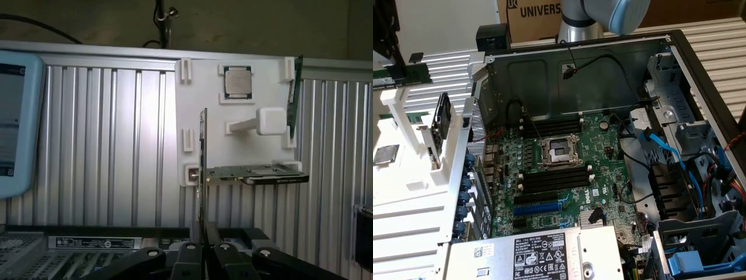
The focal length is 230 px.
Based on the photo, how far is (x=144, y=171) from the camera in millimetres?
378

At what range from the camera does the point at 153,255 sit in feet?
0.321

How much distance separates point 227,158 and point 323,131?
0.180 m

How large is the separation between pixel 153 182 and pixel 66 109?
18.3 centimetres

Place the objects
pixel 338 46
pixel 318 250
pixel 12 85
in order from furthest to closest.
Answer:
pixel 338 46
pixel 318 250
pixel 12 85

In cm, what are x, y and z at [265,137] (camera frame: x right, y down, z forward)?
(13.1, -0.9, 37.9)

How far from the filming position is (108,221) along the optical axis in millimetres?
372

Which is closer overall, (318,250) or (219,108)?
(219,108)

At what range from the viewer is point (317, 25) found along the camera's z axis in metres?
1.304

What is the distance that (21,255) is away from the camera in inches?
11.41

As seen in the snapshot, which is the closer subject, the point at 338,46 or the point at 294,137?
the point at 294,137

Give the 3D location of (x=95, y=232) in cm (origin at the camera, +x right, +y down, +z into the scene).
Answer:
(-14.2, 14.0, 35.8)

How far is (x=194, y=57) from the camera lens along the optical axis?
0.383 meters

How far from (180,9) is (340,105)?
111.8 centimetres

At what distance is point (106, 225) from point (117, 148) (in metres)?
0.126

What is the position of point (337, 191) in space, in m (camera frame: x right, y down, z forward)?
(0.267, 0.086, 0.400)

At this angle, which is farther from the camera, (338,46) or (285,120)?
(338,46)

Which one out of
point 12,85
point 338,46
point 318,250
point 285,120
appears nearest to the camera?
point 285,120

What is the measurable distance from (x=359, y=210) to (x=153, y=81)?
0.412 meters

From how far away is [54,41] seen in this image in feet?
3.941

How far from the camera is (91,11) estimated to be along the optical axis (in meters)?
1.221

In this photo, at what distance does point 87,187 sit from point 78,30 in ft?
3.790

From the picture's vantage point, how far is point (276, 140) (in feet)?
1.249
